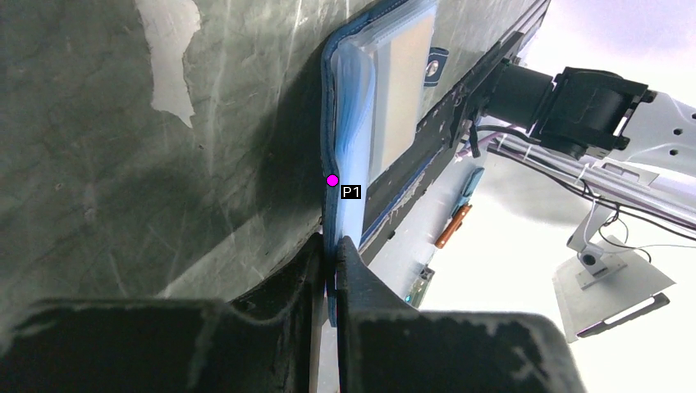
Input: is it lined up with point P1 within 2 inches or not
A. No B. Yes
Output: B
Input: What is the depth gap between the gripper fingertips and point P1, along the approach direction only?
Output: 0.4 inches.
